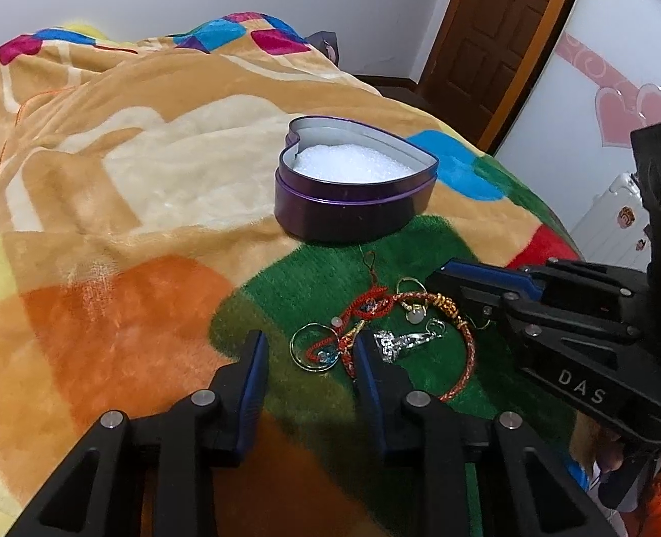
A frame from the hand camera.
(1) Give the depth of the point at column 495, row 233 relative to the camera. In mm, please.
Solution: about 188 millimetres
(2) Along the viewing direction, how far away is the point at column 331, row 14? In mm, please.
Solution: about 1252 millimetres
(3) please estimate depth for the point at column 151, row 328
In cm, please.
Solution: about 11.0 centimetres
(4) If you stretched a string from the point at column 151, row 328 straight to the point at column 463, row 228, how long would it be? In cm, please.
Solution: about 18.0 centimetres
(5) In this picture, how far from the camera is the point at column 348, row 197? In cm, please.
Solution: about 14.5 centimetres
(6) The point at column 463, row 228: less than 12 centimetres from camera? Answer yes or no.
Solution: no
